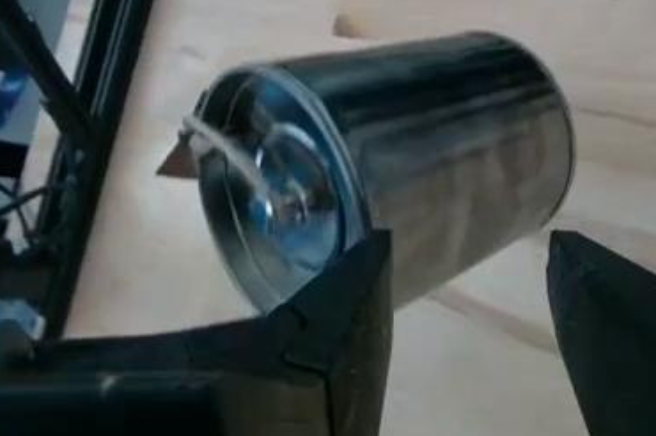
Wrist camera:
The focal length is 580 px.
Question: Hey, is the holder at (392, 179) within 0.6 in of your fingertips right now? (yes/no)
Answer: no

